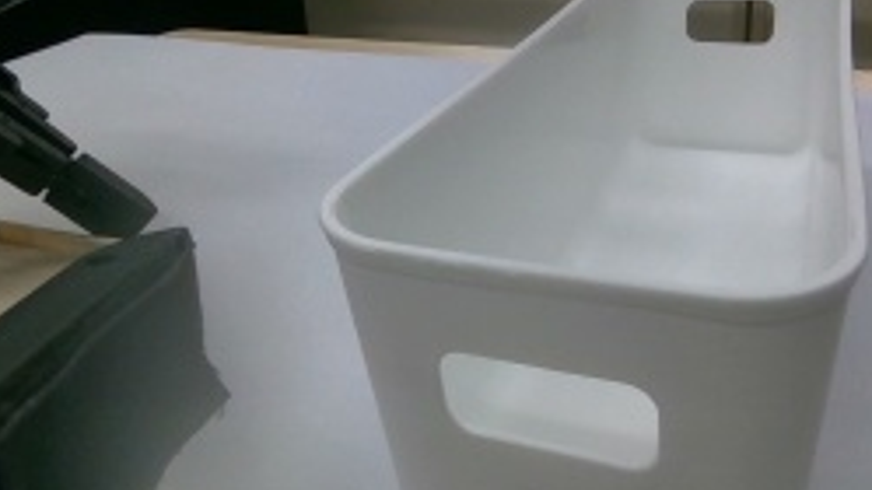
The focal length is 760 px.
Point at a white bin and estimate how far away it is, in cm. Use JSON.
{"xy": [597, 236], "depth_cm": 31.3}
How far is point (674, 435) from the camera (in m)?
0.130
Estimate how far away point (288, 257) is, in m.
0.322
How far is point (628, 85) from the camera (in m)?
0.366
